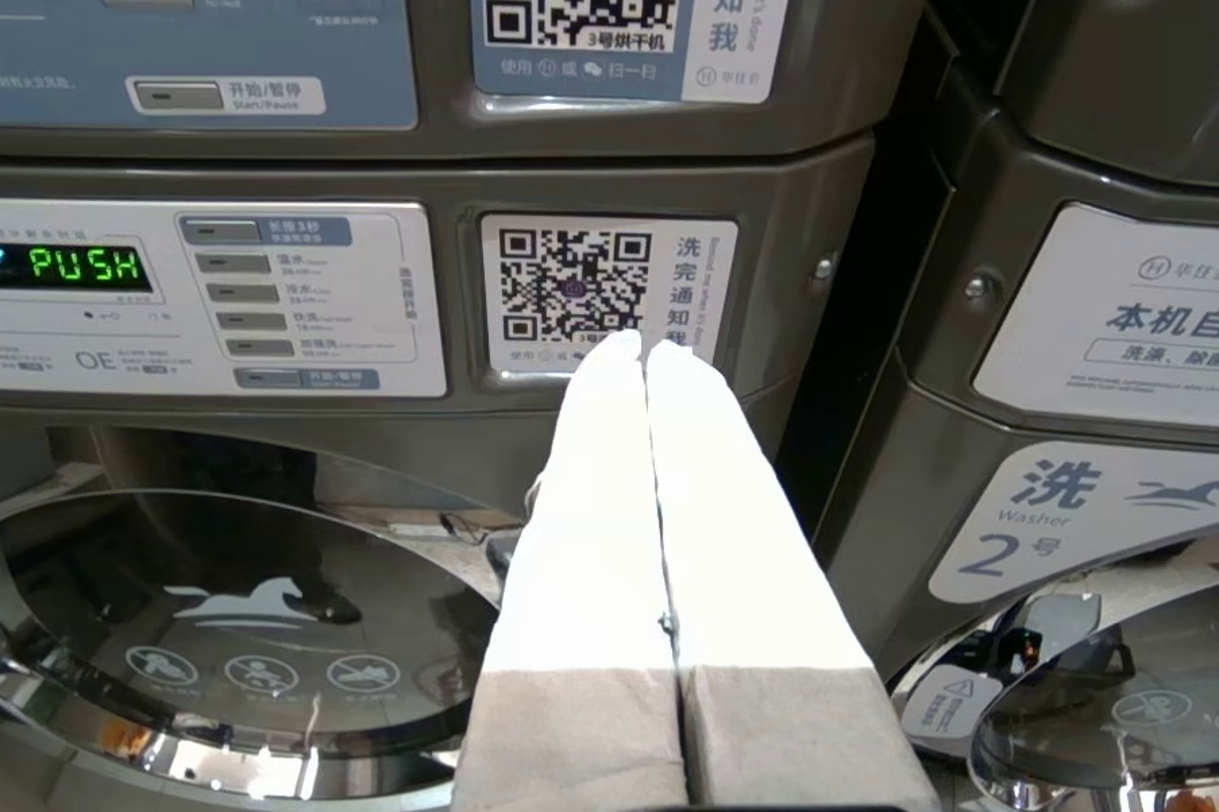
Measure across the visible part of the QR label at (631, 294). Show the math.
True size: about 9.9 cm
Edge pixels: (486, 294), (726, 294)
Apparent size = 726 - 486 = 240 px
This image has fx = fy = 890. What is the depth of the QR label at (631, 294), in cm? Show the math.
Distance from the camera = focal length * true size / apparent size = 890 * 9.9 / 240 = 36.7 cm
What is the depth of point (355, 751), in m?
0.756
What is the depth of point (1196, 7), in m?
0.276
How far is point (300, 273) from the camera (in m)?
0.348
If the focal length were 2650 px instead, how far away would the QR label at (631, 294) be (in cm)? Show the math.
Distance from the camera = focal length * true size / apparent size = 2650 * 9.9 / 240 = 109.3 cm
